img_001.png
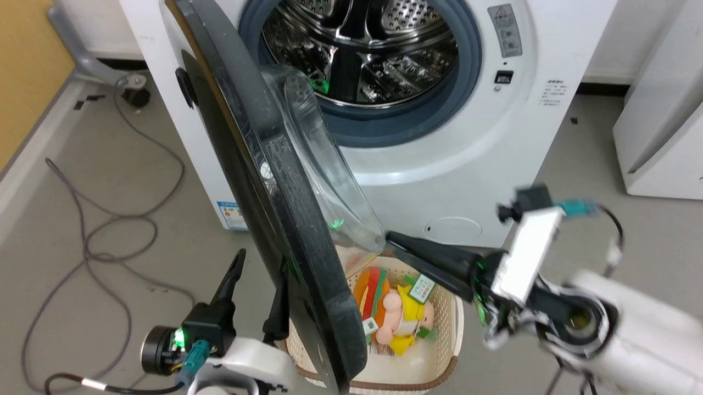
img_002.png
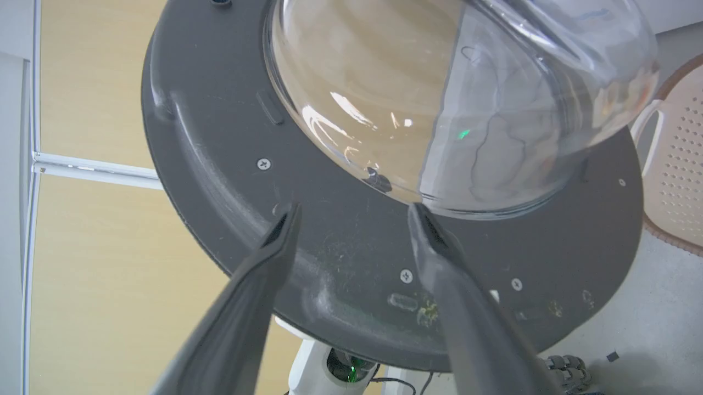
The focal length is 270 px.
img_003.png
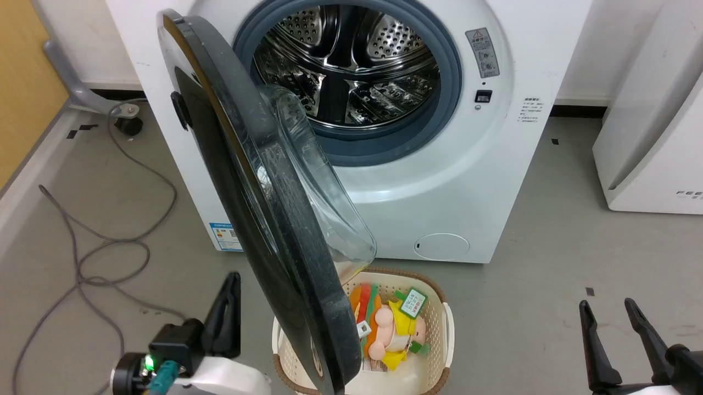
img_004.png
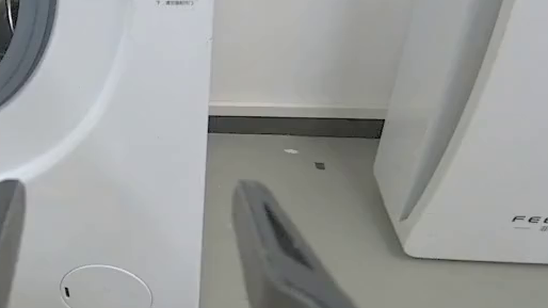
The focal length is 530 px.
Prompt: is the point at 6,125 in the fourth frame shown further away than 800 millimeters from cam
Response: no

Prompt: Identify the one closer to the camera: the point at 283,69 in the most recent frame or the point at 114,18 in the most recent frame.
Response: the point at 114,18 in the most recent frame

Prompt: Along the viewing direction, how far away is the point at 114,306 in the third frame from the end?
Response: 876 millimeters

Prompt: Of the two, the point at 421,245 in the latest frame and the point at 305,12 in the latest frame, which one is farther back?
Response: the point at 305,12 in the latest frame

